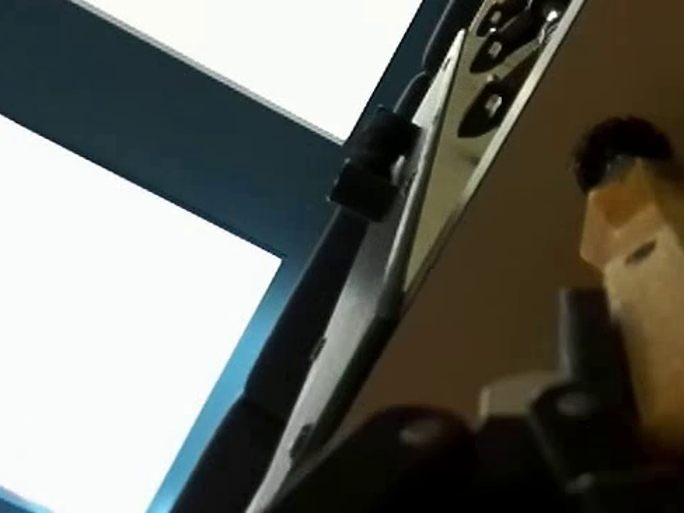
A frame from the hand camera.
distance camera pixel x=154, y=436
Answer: 175.6 inches
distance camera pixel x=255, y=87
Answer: 156.3 inches
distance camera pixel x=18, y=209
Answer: 168.5 inches
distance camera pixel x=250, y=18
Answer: 153.3 inches
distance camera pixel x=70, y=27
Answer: 158.3 inches
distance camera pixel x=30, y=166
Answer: 166.0 inches
